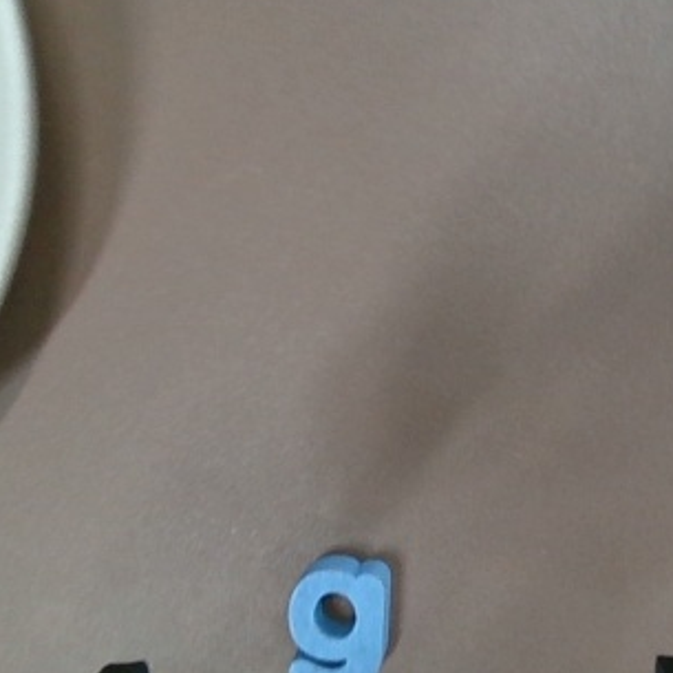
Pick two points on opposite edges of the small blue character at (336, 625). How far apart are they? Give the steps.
Physical size ≈ 2.4 cm
Opposite edges: (290, 625), (389, 625)
Size in pixels = 389 − 290 = 99 px
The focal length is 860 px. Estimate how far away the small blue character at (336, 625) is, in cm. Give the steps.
Depth = focal length × physical size ÷ size in pixels = 860 × 2.4 ÷ 99 = 20.8 cm
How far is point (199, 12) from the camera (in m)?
0.191
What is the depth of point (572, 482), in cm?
19.9
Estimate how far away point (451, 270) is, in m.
0.194
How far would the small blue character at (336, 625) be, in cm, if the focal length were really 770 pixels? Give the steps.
Depth = focal length × physical size ÷ size in pixels = 770 × 2.4 ÷ 99 = 18.7 cm
